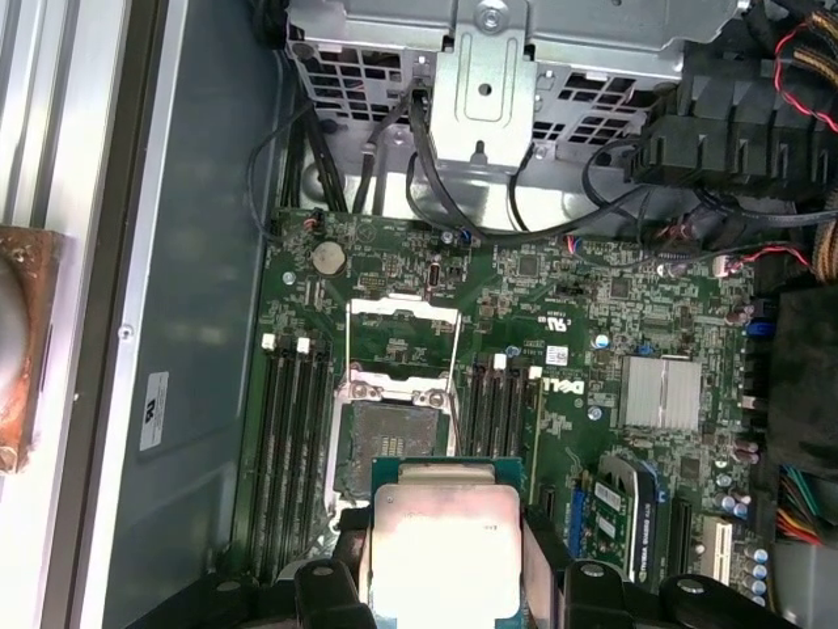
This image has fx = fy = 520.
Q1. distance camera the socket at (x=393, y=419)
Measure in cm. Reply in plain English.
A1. From where the picture was taken, the socket at (x=393, y=419) is about 31.2 cm away.

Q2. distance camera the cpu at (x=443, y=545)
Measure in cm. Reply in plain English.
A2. From where the picture was taken, the cpu at (x=443, y=545) is about 15.0 cm away.

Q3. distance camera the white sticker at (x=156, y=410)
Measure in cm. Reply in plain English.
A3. From where the picture was taken, the white sticker at (x=156, y=410) is about 20.8 cm away.

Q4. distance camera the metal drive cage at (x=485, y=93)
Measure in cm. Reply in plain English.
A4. From where the picture was taken, the metal drive cage at (x=485, y=93) is about 24.7 cm away.

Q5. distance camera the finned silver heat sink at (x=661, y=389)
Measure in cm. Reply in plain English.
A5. From where the picture was taken, the finned silver heat sink at (x=661, y=389) is about 30.7 cm away.

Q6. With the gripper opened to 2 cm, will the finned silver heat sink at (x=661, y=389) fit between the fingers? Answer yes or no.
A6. No

